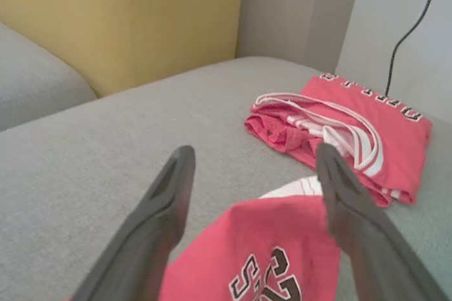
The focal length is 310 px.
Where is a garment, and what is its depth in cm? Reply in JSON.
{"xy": [372, 147], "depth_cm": 31.1}
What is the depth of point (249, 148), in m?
0.324
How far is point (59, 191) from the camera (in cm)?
24.2
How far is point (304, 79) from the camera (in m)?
0.533
